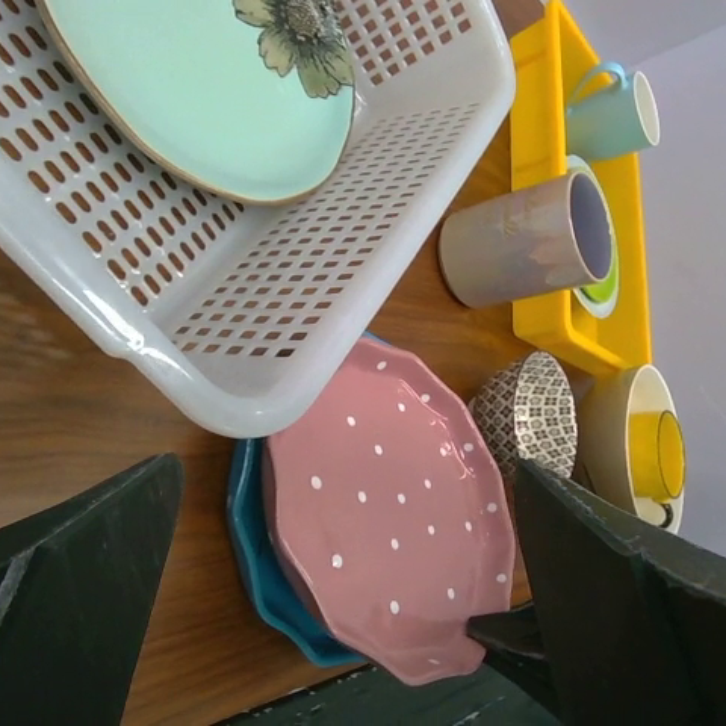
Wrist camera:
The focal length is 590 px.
<question>Which horizontal direction should the mint flowered plate @ (232,89) be moved so that it is in the centre of the image, not off to one side?</question>
<answer>Right.</answer>
<question>For the beige mug to reach the blue plate @ (279,605), which vertical direction in the image does it need to move?</question>
<answer>Down.</answer>
<question>Does the beige mug come in wider than 17 cm? Return a boolean.</question>
<answer>False</answer>
<question>Does sliding the beige mug across to the plastic bin @ (238,303) bring it closer to the camera or take it farther from the camera?</question>
<answer>Closer.</answer>
